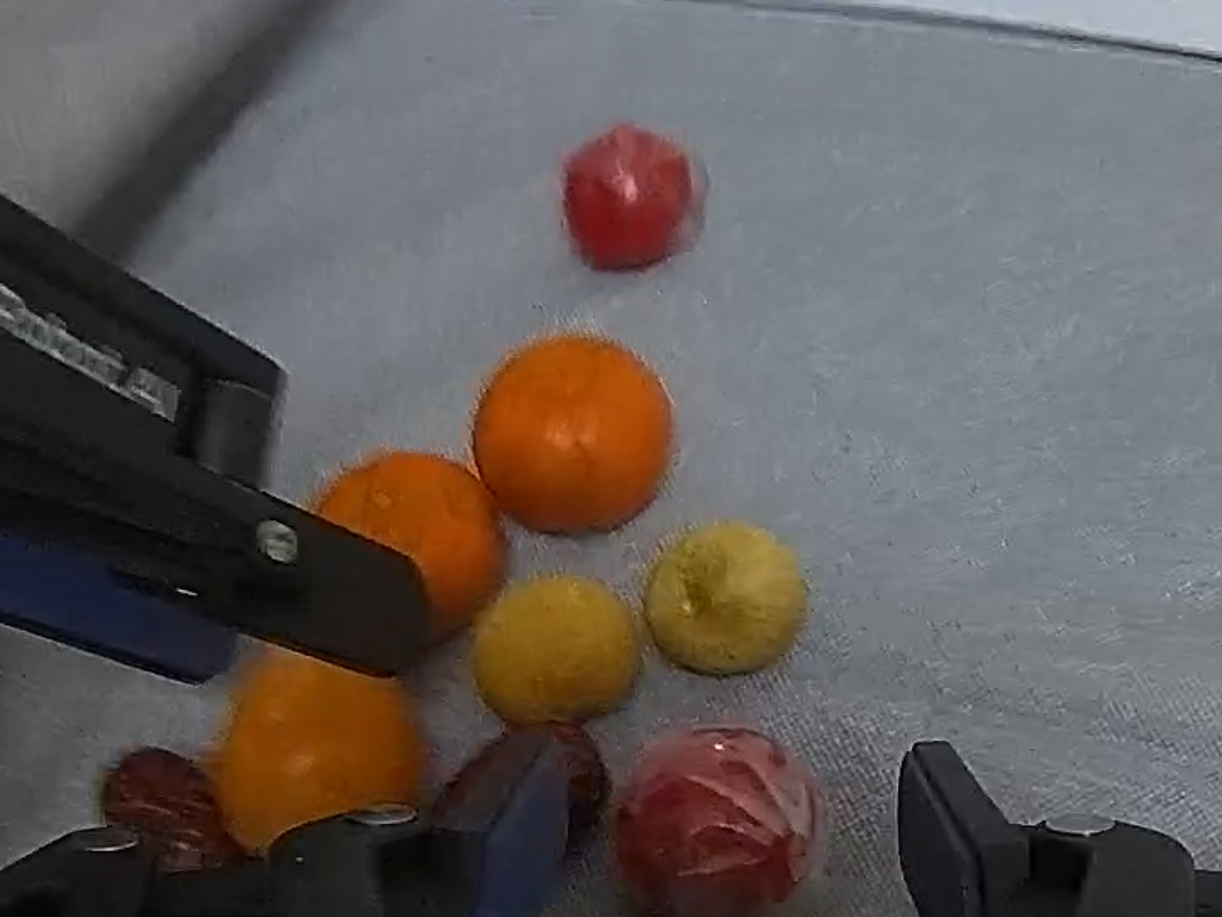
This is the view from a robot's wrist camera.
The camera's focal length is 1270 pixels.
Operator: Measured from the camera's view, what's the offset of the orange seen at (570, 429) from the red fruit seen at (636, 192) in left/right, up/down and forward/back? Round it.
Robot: Left: 0 inches, down: 2 inches, back: 2 inches.
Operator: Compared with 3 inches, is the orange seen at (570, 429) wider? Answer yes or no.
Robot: No.
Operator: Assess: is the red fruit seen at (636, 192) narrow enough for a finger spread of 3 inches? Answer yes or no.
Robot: Yes.
